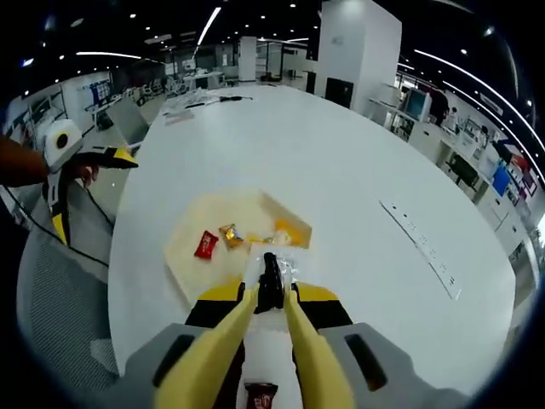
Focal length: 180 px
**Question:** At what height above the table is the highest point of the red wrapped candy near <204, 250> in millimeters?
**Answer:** 21 millimetres.

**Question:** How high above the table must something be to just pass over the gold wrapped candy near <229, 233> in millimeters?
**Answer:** 16 millimetres.

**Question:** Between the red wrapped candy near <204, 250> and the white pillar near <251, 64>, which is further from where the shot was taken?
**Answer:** The white pillar.

